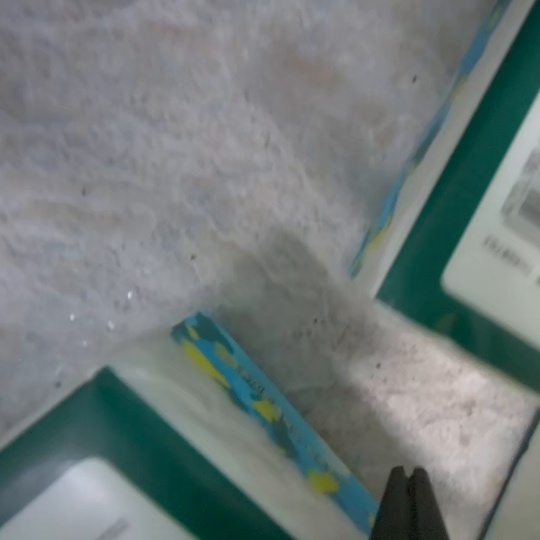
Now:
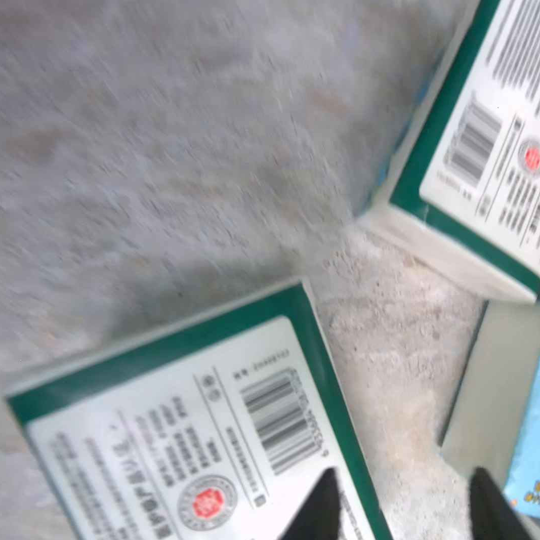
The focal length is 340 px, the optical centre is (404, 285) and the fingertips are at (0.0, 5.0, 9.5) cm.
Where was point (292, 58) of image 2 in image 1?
out of view
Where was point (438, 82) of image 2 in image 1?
[505, 35]
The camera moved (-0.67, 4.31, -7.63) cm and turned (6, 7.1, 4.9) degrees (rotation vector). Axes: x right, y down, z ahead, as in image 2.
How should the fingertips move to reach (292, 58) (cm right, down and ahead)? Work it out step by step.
Same point in image 1: out of view, so can't triangulate
Depth by eye ≈ 18.0 cm
Right of the camera ≈ -5.9 cm
Down from the camera ≈ -11.3 cm
Offset = (right, down, depth) - fingertips = (-5.9, -11.3, 18.0) - (0.0, 5.0, 9.5) = (-5.9, -16.3, 8.5) cm
Would closing now pinch that exact spot? no
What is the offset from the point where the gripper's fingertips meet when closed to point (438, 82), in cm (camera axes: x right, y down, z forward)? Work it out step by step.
Same point in image 1: (505, 35)
Lens distortion: small
Corrected for the turn = (505, 35) rotated by (-6, -7.1, -4.9) degrees = (437, 86)
Disparity in y = 86 - 82 = 4 px, too small to triangulate
Depth by eye ≈ 16.2 cm
Right of the camera ≈ 1.6 cm
Down from the camera ≈ -9.1 cm
Offset = (right, down, depth) - fingertips = (1.6, -9.1, 16.2) - (0.0, 5.0, 9.5) = (1.6, -14.1, 6.7) cm
Would closing now pinch that exact spot? no
